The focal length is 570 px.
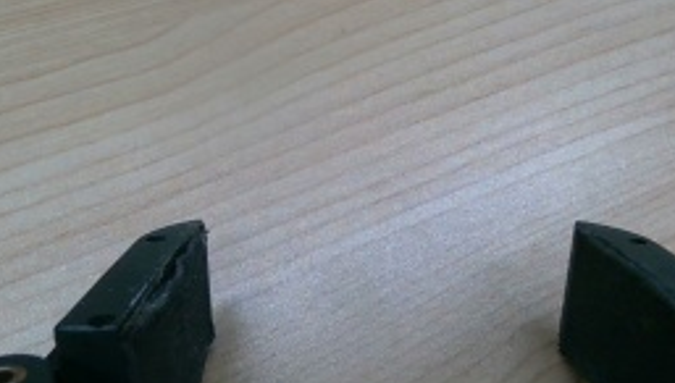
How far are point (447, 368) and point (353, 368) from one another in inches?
0.68

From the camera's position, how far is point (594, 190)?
0.124 m

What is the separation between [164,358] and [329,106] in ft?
0.258

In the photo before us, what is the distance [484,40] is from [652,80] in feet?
0.137

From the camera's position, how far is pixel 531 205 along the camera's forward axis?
12.1 centimetres

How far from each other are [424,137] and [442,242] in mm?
27

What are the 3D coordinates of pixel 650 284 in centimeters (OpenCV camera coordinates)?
(4.0, 1.2, 7.2)

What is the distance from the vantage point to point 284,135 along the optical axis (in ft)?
0.430

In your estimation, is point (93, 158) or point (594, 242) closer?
point (594, 242)

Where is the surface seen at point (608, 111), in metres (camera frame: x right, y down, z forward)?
(0.064, -0.019, 0.136)

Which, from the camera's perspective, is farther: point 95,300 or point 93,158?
point 93,158

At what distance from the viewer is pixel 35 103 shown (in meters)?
0.136

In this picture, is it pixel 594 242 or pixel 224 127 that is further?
pixel 224 127

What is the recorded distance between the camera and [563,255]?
11.5 cm

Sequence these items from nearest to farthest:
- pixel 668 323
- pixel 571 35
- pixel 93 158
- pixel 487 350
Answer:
1. pixel 668 323
2. pixel 487 350
3. pixel 93 158
4. pixel 571 35

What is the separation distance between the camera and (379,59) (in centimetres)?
14.5

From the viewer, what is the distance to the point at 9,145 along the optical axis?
12.9 cm

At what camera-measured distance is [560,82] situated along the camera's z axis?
14.1 centimetres

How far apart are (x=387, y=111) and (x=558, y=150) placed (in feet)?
0.130

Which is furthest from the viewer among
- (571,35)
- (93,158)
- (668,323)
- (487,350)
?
(571,35)

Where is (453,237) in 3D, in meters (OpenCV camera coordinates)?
(0.024, 0.010, 0.117)

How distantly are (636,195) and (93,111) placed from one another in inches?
4.88

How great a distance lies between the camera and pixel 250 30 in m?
0.150
